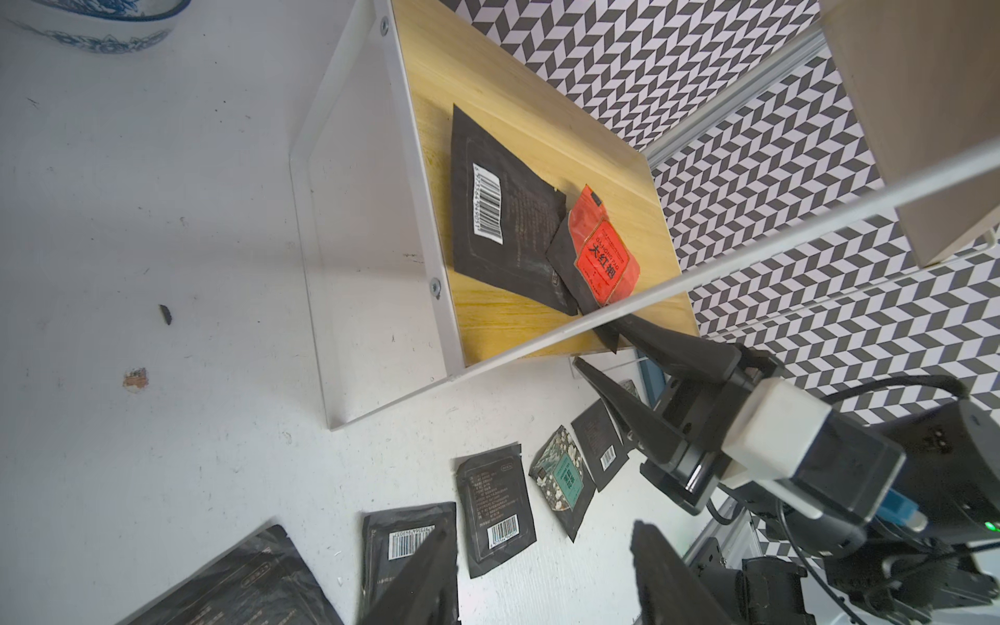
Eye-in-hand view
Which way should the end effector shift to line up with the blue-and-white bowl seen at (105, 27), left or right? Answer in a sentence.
The blue-and-white bowl seen at (105, 27) lies to the gripper's left.
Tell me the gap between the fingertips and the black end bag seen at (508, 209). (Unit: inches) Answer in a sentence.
Distance from the claw tips to the black end bag seen at (508, 209) is estimated at 5.6 in.
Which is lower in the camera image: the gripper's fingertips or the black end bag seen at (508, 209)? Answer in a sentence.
The gripper's fingertips are lower in the camera image.
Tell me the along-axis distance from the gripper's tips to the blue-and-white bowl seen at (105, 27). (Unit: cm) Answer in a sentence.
Along the tool axis, the blue-and-white bowl seen at (105, 27) sits beyond the tool tip by 18.6 cm.
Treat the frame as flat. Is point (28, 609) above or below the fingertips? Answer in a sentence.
Point (28, 609) appears below the fingertips in the frame.
